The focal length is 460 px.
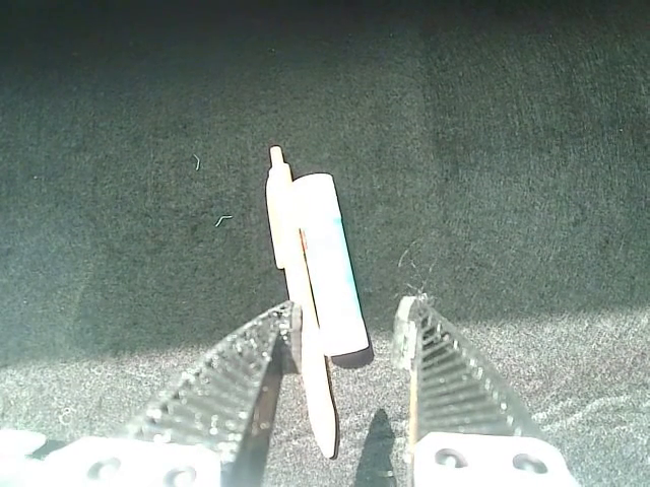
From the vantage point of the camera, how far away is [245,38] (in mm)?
246

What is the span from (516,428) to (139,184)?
0.700ft

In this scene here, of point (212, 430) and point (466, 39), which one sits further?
point (466, 39)

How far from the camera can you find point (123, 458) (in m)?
0.074

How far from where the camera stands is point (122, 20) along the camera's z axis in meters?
0.251

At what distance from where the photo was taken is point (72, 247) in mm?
234

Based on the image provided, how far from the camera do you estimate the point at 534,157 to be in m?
0.228

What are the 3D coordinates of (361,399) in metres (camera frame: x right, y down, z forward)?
(0.011, 0.073, 0.215)

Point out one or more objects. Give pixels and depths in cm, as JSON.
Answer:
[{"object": "white glue stick", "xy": [330, 264], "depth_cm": 22.1}, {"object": "yellow pen", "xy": [279, 203], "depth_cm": 22.9}]

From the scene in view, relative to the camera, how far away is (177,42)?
0.247 metres

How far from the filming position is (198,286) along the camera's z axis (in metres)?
0.227

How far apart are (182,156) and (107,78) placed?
6.2 centimetres

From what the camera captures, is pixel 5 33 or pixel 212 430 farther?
pixel 5 33

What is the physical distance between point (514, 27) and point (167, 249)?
0.692ft

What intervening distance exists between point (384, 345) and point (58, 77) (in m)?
0.224

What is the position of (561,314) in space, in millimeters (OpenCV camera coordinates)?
(105, 33, 217)

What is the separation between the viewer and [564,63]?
0.234 meters
